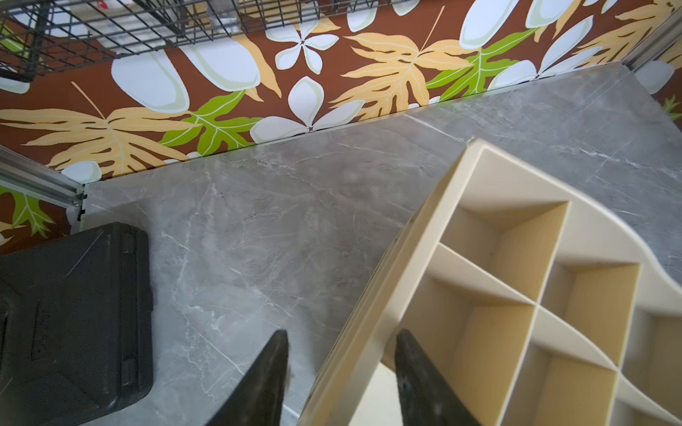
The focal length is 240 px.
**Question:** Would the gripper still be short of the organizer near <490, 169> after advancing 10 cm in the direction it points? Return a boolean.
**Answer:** False

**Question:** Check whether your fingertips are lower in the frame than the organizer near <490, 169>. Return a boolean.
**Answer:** True.

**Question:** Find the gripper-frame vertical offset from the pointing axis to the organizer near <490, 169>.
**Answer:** Up: 4.8 cm.

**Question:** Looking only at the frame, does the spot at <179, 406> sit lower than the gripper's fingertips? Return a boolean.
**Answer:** True.

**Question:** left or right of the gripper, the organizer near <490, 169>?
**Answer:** Right.

